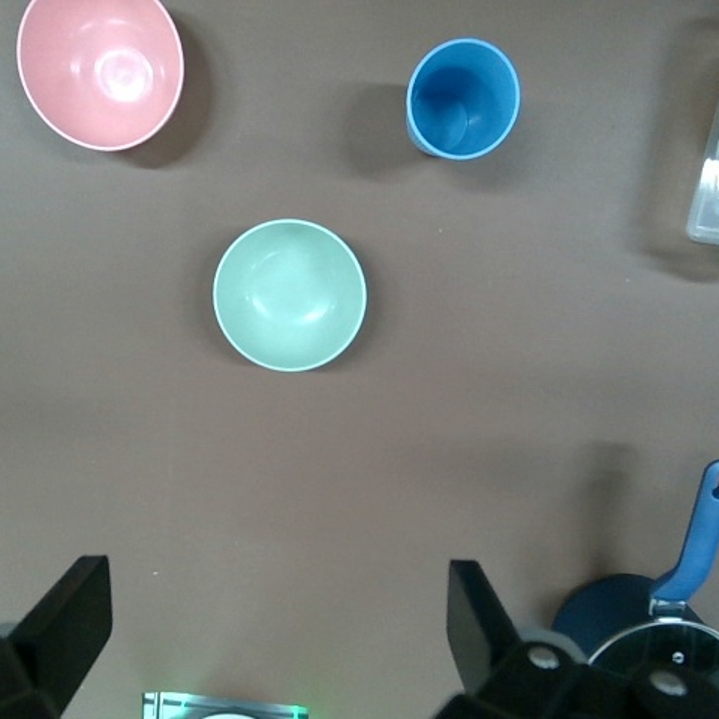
the green bowl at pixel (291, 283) offset from fingertips along pointing direction (inches)	15.8
